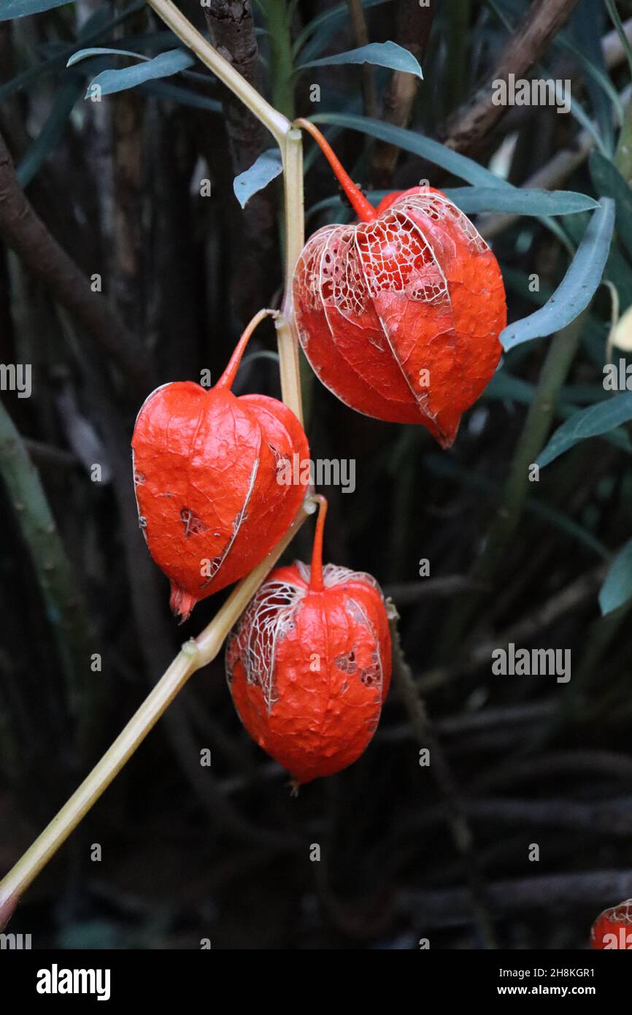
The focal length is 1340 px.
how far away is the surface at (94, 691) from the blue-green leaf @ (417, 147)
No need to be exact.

About 20 cm.

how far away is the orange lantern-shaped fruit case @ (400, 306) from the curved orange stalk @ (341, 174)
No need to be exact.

About 3 cm.

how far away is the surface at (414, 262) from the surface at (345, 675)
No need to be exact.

About 9 cm.

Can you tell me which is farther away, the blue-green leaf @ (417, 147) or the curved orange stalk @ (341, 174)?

The blue-green leaf.

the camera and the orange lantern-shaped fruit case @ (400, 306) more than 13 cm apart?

Yep.

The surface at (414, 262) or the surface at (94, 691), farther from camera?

The surface at (94, 691).

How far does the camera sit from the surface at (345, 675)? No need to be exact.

About 29 cm.

